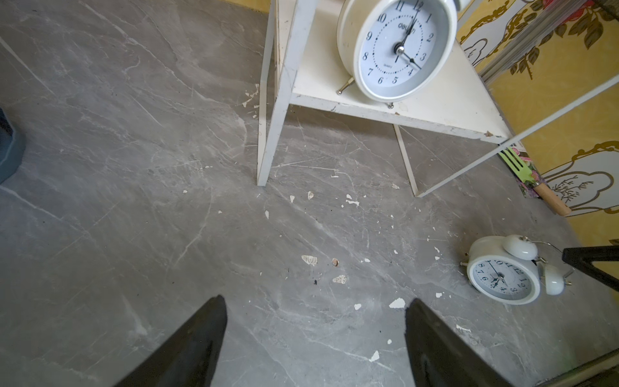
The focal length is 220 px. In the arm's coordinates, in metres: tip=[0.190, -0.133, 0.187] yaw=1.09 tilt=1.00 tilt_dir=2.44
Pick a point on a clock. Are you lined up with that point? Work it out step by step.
Clock: at (506, 269)
Spot straight below the gripper: (260, 311)
Error right in the image ≈ 0.338 m
Error up in the image ≈ 0.051 m
Image right, in the arm's axes = (cos(yaw), sin(yaw)) = (cos(1.09), sin(1.09)) = (0.462, 0.887)
Image up, in the arm's axes = (-sin(yaw), cos(yaw)) = (-0.887, 0.462)
Move = error right × image right + error up × image up = 0.338 × (0.462, 0.887) + 0.051 × (-0.887, 0.462) = (0.111, 0.323) m
Goal = tip + move = (0.190, -0.133) + (0.111, 0.323) = (0.301, 0.190) m
Length of the move = √(0.111² + 0.323²) = 0.342 m
Lined up (within 0.02 m)? 0.342 ≥ 0.02, so no
